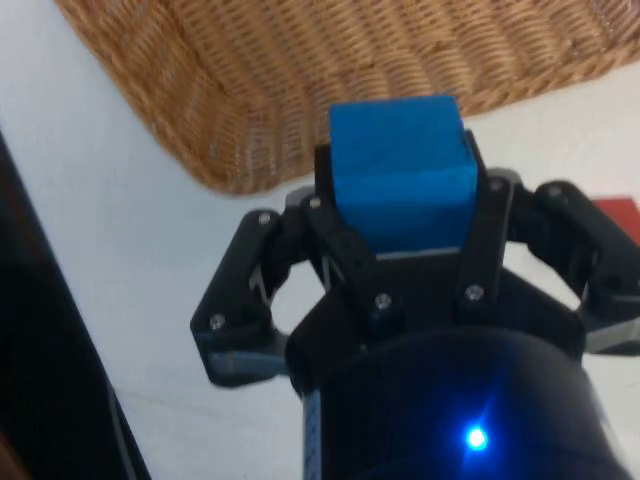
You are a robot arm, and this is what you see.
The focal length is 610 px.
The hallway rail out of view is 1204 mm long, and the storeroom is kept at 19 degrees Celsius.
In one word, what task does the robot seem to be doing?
Sorting
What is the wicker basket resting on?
A white surface
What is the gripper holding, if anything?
A blue cube
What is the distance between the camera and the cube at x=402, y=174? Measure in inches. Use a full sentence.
Along the camera's viewing axis, the cube at x=402, y=174 is 6.9 inches out.
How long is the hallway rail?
The hallway rail is 1204 mm long.
